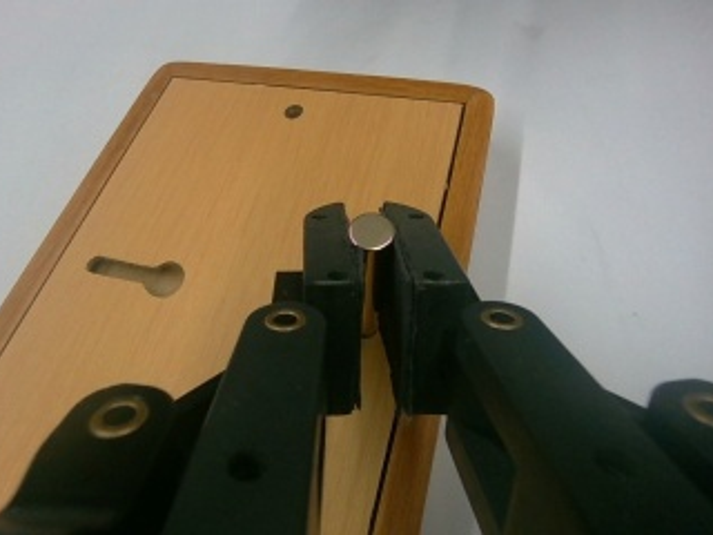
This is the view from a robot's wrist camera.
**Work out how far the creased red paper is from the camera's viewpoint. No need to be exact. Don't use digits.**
Creased red paper not found

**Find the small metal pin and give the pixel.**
368,237

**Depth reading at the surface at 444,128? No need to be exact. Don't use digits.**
One hundred forty-eight millimetres

